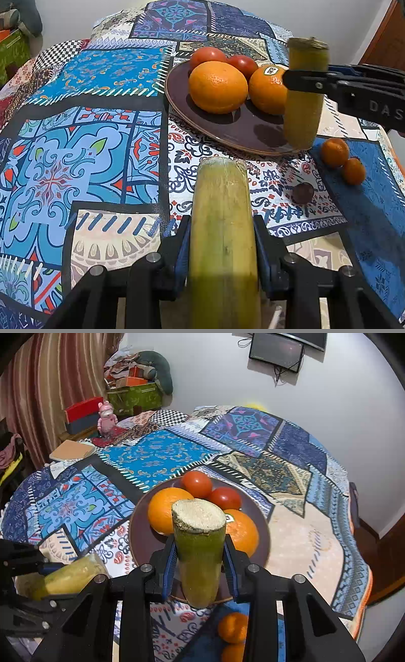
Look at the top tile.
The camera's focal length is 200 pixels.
> Looking at this photo, what's the depth of the small dark fruit at <303, 193>?
~14.9 cm
> Depth check: is the surface at <266, 284> in front of the surface at <318, 180> from the camera's point of view? (Y/N)
Y
> The surface at <245, 87>: how much farther than the surface at <274, 209>?
~4.9 cm
> How far away does the surface at <211, 65> sit from the point where this was shot?
~18.5 cm
> delta depth the surface at <362, 179> vs the surface at <374, 98>?
~11.4 cm
